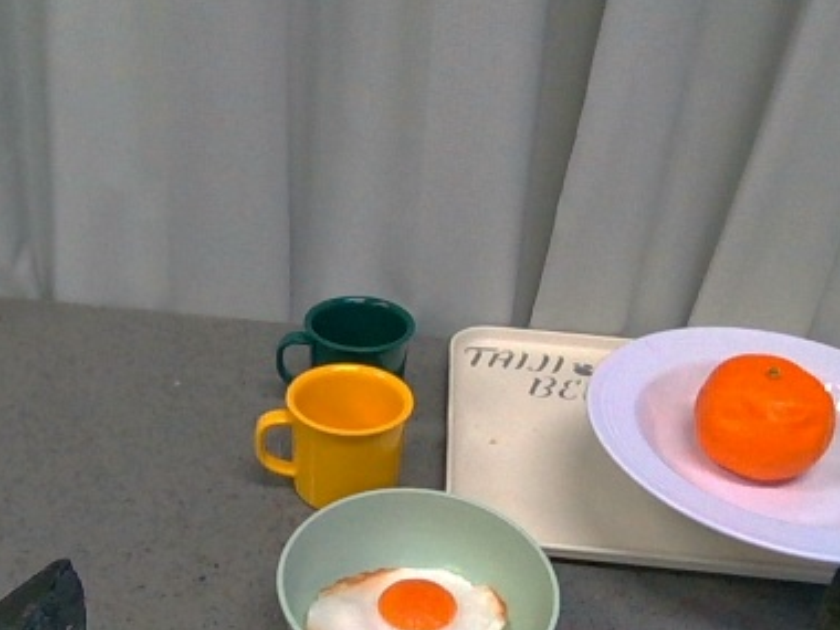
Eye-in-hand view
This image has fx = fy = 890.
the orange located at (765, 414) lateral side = right
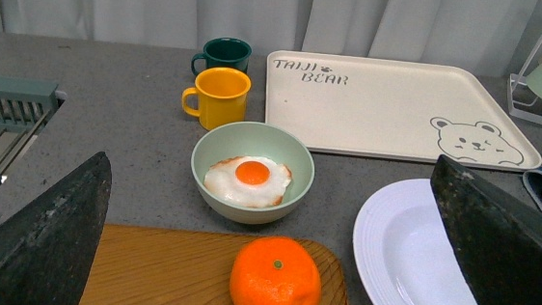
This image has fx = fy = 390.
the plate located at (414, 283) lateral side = right
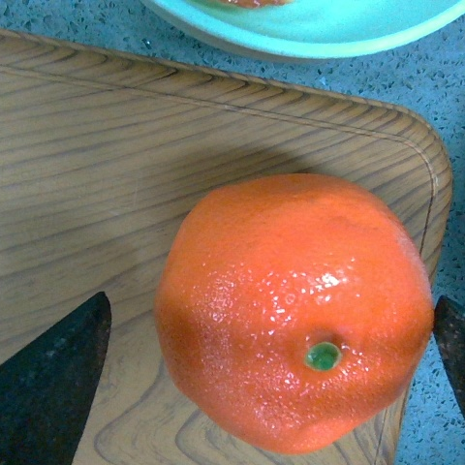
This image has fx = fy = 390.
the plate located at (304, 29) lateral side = right
